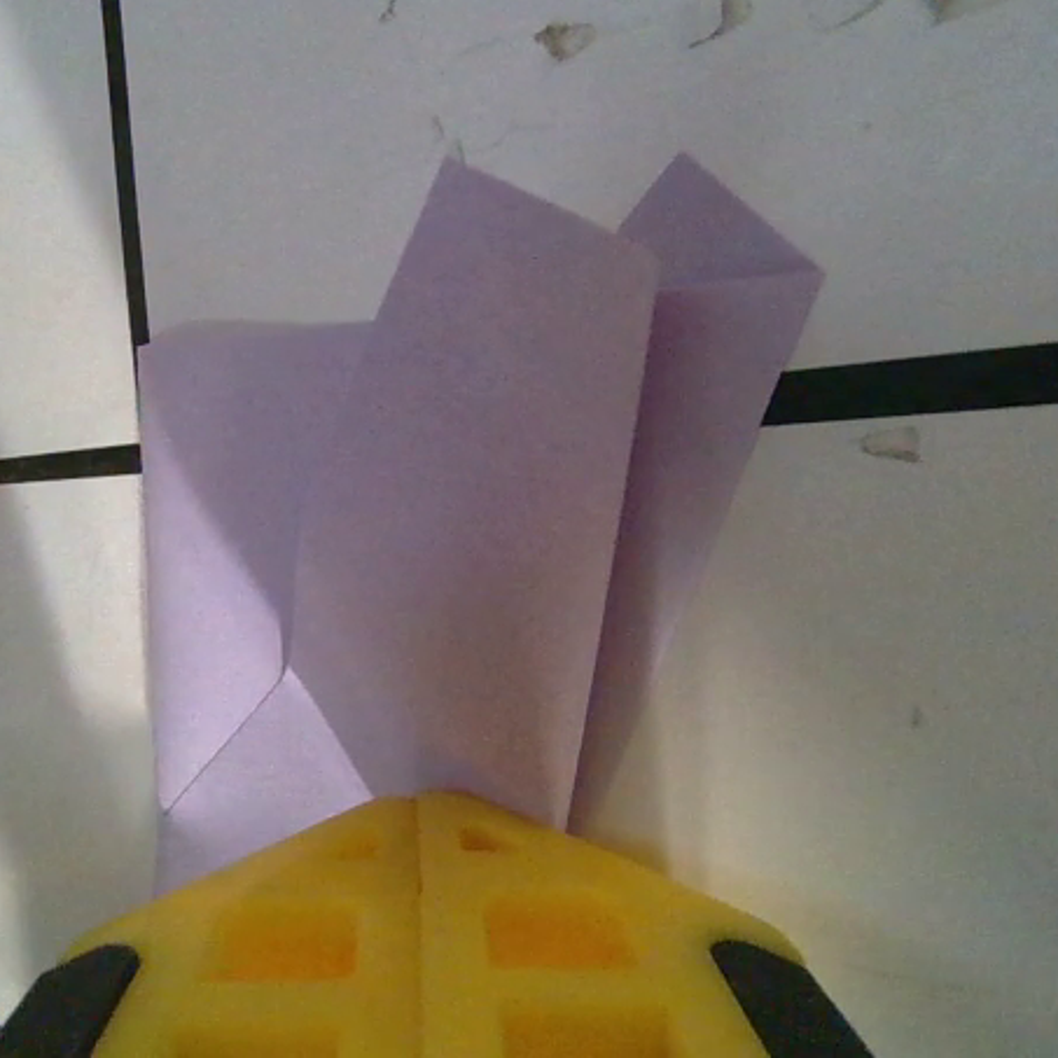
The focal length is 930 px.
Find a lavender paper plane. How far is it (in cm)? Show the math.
Pixel: (435, 519)
Edges: (475, 170), (496, 800)
Apparent span = sqrt((496 - 475)^2 + (800 - 170)^2) = 630 px
Physical span ≈ 5.8 cm
Distance = focal length * physical span / apparent span = 930 * 5.8 / 630 = 8.6 cm
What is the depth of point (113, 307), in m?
0.121
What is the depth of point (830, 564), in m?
0.068
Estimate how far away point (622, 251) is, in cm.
7.3
